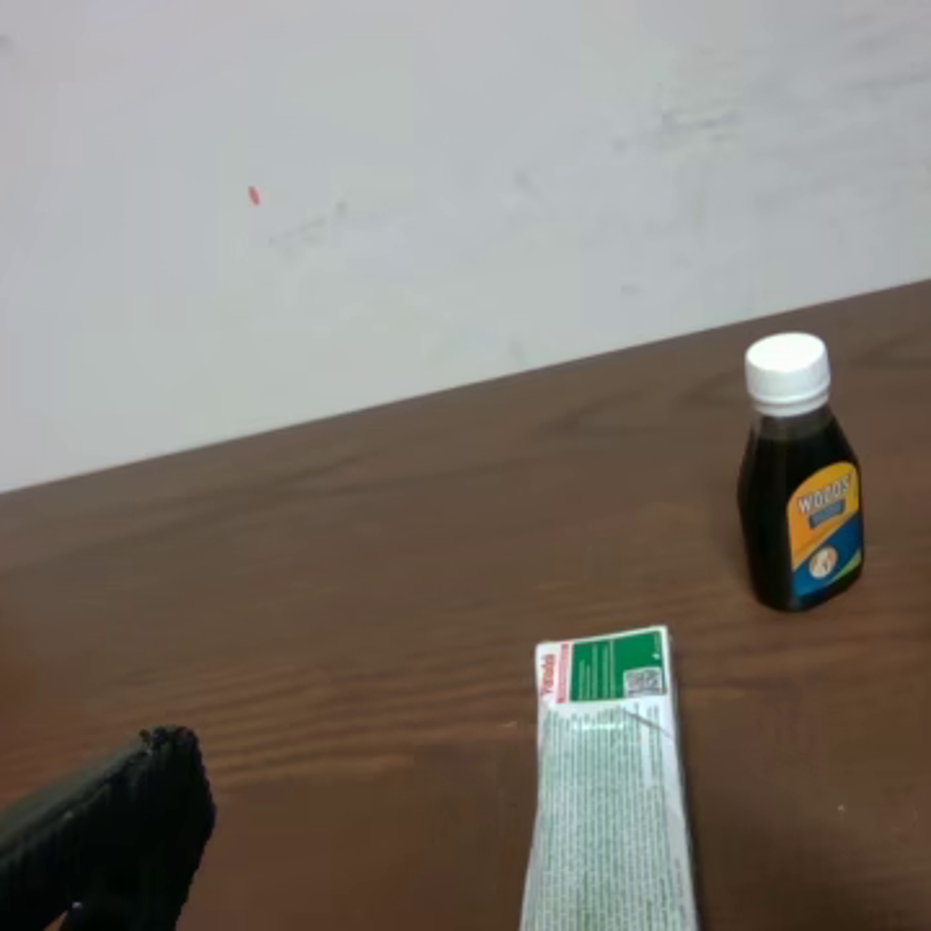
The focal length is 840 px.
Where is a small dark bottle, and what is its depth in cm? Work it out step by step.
Location: (800, 469)
Edges: (742, 475), (858, 468)
Apparent size = sqrt((858 - 742)^2 + (475 - 468)^2) = 116 px
Physical size: about 4.4 cm
Depth = focal length * physical size / apparent size = 840 * 4.4 / 116 = 31.9 cm
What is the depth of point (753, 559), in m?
0.346
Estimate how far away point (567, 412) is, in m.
0.553
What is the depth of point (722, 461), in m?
0.462
